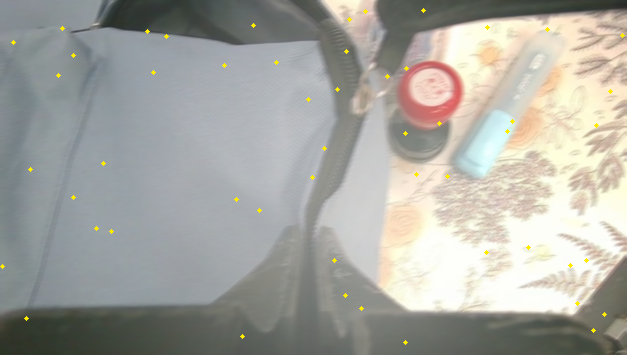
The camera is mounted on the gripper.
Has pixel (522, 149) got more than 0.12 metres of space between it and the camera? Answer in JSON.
{"value": true}
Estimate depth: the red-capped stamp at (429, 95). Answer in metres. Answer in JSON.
{"value_m": 0.22}
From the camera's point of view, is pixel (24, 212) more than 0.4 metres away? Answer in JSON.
{"value": false}
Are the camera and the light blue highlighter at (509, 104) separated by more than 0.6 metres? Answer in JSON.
{"value": false}
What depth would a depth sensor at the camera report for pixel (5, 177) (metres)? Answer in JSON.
{"value_m": 0.21}
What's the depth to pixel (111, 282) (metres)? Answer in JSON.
{"value_m": 0.19}
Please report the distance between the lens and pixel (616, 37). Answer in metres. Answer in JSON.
{"value_m": 0.29}
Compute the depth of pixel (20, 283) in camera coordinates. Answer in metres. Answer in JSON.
{"value_m": 0.20}
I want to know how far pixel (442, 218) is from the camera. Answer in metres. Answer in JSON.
{"value_m": 0.28}
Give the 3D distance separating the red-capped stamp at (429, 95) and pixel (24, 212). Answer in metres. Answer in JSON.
{"value_m": 0.22}
